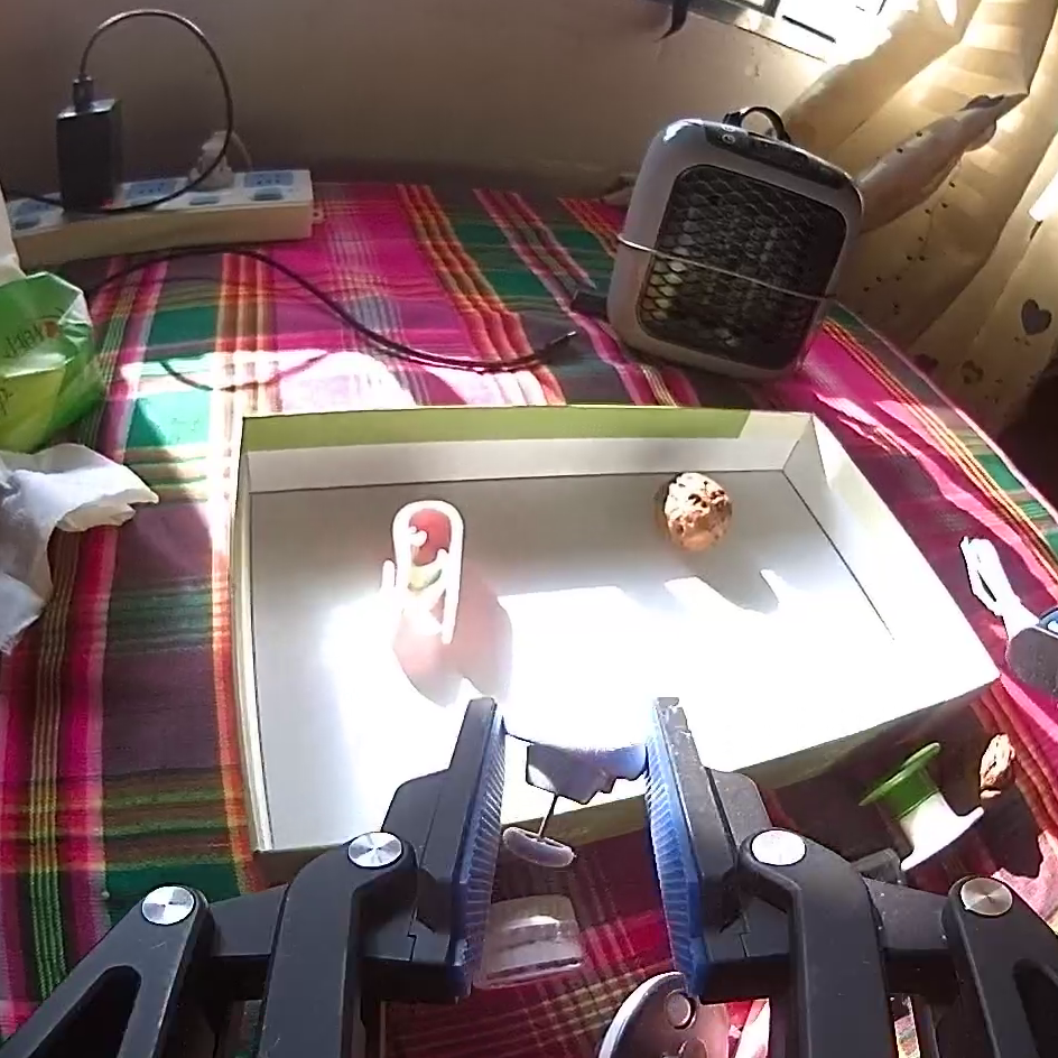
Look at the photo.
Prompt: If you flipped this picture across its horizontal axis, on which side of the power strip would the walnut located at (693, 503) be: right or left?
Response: Right

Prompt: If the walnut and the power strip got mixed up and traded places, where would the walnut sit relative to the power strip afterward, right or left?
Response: Left

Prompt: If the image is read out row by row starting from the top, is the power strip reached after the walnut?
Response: No

